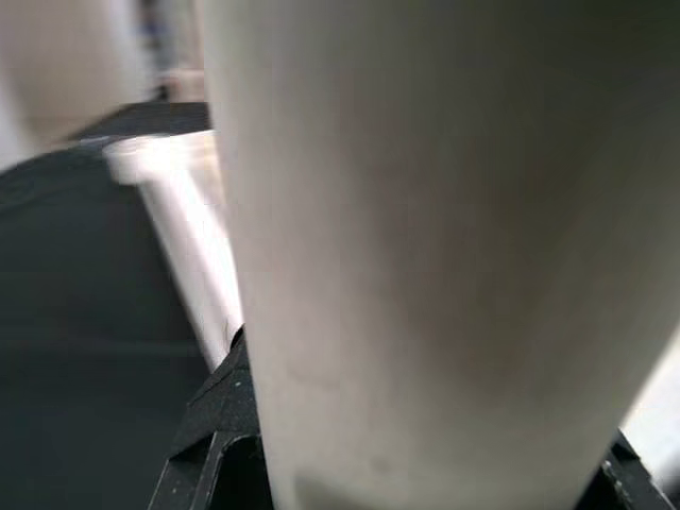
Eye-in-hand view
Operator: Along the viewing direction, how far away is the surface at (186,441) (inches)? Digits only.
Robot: 2.4
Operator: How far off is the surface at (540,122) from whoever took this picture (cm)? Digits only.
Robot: 4.1
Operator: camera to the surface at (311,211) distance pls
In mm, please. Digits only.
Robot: 47
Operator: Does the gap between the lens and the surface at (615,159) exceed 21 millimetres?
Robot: Yes.
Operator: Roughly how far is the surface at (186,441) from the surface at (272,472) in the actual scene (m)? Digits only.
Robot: 0.013
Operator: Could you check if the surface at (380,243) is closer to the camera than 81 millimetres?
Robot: Yes.
